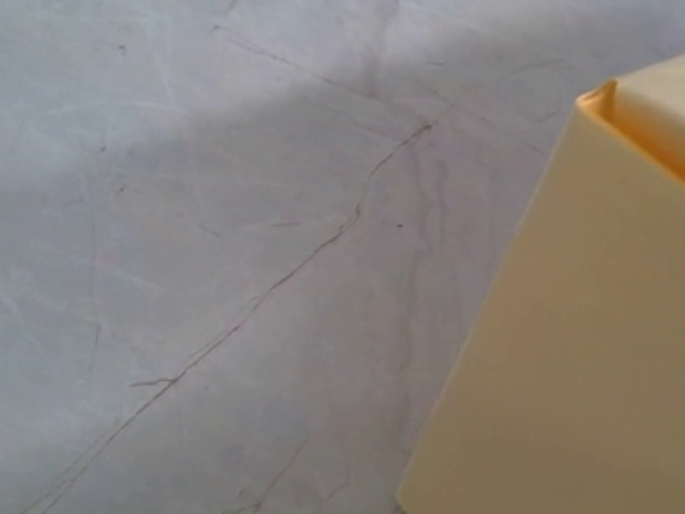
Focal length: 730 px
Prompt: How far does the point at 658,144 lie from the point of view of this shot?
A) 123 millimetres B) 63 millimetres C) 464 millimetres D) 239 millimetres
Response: B

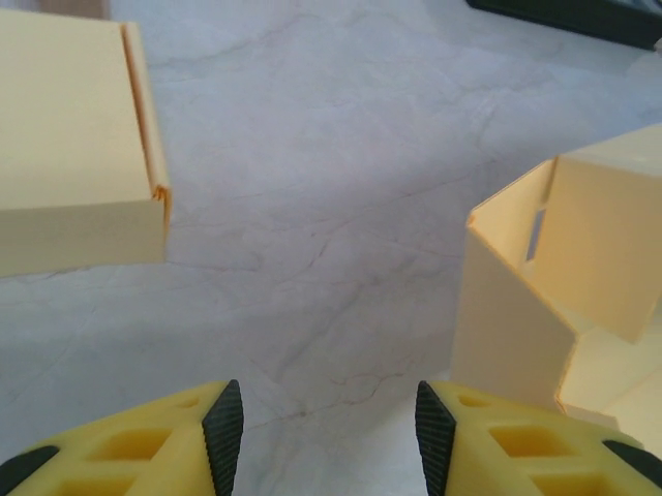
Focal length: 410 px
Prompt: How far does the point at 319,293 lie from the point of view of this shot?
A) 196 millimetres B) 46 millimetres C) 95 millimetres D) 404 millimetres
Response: A

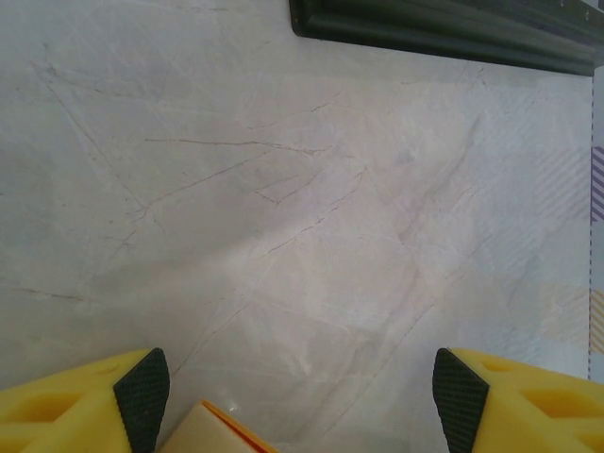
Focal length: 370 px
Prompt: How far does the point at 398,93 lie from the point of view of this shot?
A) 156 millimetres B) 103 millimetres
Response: A

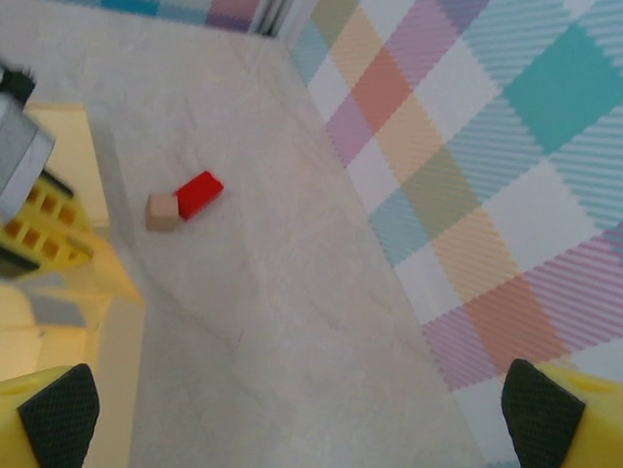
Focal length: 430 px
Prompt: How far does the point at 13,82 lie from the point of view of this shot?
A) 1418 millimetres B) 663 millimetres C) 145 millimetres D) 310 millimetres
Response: C

